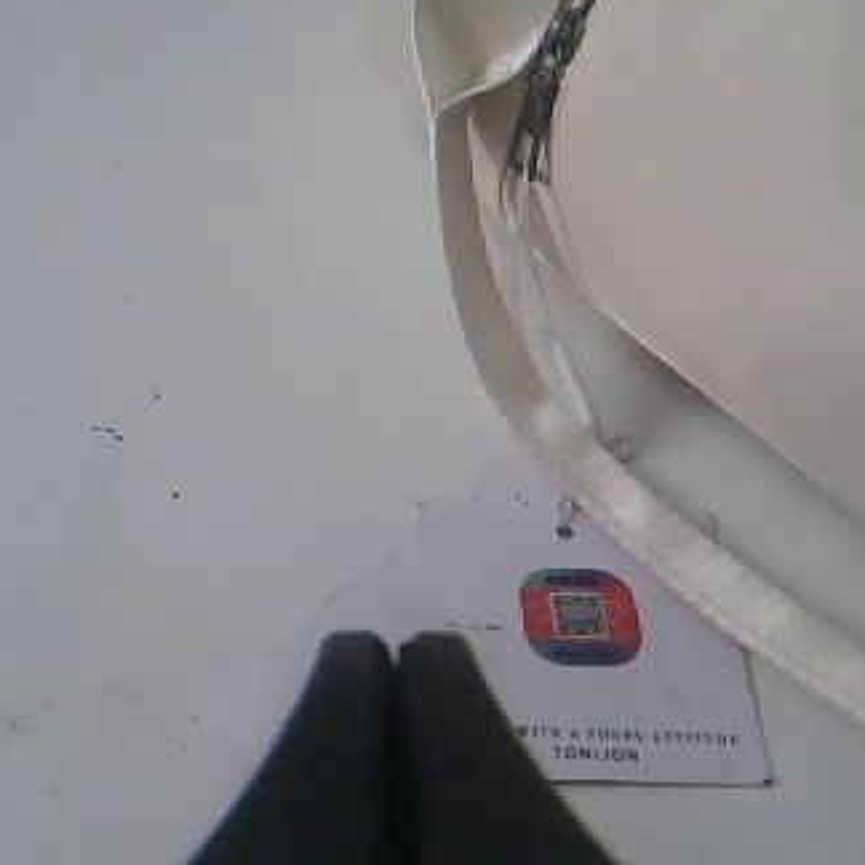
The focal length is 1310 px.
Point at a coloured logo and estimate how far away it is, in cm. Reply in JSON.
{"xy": [578, 610], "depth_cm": 28.8}
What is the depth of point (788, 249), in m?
0.262
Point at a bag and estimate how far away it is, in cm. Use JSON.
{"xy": [839, 102], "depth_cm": 24.6}
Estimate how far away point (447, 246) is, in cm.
32.5
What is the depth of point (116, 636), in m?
0.286
